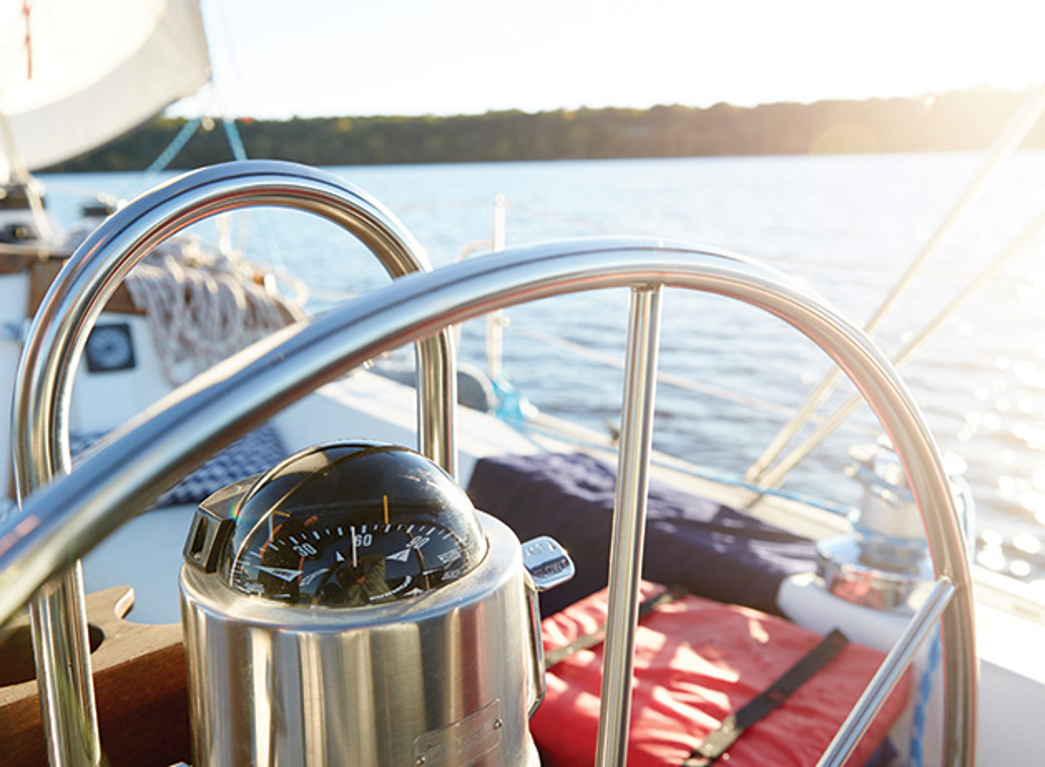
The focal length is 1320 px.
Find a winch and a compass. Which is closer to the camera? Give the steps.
Winch: at (884, 533), depth ≈ 139.2 cm
Compass: at (339, 528), depth ≈ 86.5 cm
Depths: 86.5 < 139.2
Answer: compass
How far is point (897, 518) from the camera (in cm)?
139.0
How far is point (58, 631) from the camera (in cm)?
90.1
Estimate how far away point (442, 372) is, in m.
1.034
